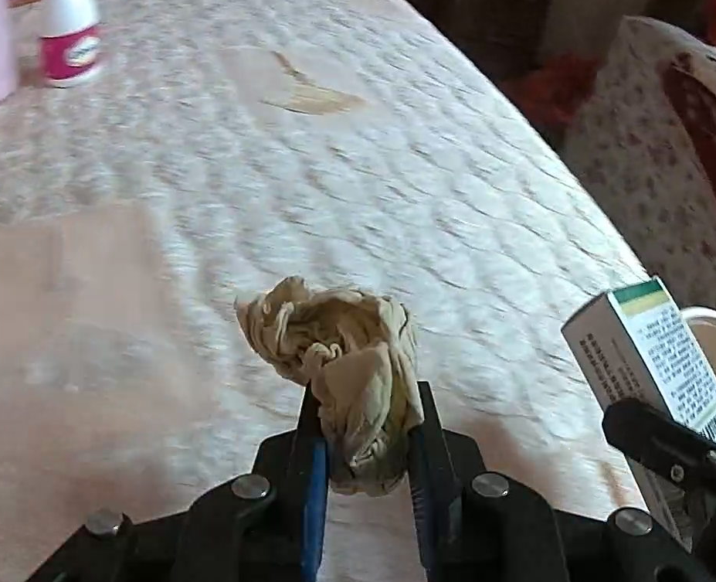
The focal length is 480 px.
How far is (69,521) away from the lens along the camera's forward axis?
13.8 cm

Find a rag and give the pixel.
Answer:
(344,364)

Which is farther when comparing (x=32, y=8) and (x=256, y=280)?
(x=32, y=8)

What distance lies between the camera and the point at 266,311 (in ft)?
0.406

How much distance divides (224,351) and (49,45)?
27.6cm

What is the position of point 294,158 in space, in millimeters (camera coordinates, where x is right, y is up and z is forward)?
(-39, 81, 280)

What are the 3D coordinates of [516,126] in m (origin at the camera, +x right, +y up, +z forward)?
(0.131, 0.135, 0.360)

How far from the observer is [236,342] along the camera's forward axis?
19.9 cm

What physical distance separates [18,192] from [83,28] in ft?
0.464

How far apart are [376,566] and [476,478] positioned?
10.3cm

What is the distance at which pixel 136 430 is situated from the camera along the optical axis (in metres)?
0.167

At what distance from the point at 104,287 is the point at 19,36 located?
1.204 ft

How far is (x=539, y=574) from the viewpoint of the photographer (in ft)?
0.179

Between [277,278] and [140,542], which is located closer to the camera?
[140,542]

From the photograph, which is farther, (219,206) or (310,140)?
(310,140)

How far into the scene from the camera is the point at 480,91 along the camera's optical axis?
389mm

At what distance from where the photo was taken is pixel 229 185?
0.257 metres

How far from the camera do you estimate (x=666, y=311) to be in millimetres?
152
